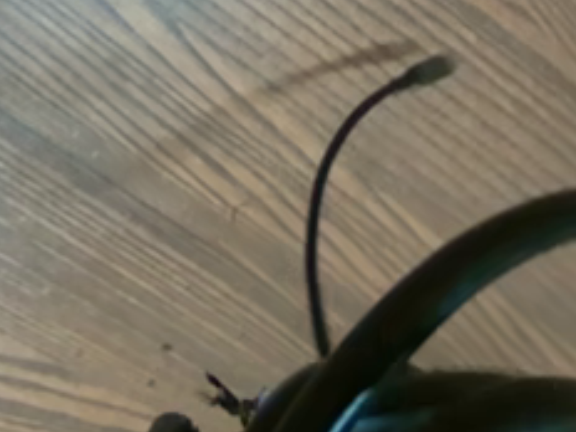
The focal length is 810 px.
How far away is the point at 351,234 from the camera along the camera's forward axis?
430mm

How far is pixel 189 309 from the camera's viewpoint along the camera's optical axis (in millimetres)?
406

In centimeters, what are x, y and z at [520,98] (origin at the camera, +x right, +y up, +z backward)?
(12.4, 6.4, -44.0)

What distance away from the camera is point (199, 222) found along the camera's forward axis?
1.270 ft

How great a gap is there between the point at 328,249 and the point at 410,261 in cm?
5.5

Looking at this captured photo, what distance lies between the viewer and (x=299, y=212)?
0.410 m

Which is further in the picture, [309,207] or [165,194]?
[309,207]

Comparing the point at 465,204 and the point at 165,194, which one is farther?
the point at 465,204

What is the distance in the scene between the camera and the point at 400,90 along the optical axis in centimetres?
40.5

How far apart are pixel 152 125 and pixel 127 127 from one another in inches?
0.45

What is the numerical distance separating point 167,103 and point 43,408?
0.539ft

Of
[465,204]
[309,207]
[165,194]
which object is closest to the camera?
[165,194]

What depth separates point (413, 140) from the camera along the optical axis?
42.1cm

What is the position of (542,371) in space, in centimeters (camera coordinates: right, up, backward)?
(16.7, -10.2, -55.0)

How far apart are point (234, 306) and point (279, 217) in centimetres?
5.3

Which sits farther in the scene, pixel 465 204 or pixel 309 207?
pixel 465 204

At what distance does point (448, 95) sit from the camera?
1.373 ft

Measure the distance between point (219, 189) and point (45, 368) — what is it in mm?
120

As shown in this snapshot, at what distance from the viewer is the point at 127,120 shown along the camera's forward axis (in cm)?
34.9

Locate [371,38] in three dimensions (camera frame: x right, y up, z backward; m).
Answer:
(0.039, 0.085, -0.384)

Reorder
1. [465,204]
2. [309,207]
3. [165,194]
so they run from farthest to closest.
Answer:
[465,204] > [309,207] > [165,194]

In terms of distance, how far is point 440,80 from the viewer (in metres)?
0.413

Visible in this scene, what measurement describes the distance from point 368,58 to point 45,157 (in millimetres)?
159
